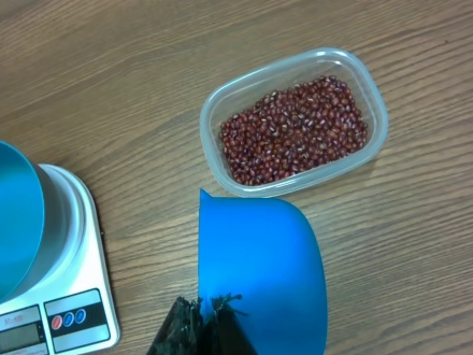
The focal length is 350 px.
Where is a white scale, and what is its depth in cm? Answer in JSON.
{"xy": [55, 324], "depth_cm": 37.3}
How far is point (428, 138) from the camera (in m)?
0.353
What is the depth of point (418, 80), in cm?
36.7
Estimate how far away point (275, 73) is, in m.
0.331
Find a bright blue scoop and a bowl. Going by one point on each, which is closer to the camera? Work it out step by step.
Bright blue scoop: pixel (260, 256), depth ≈ 10.7 cm
Bowl: pixel (327, 60), depth ≈ 32.2 cm
Depths: 10.7 < 32.2
Closer: bright blue scoop
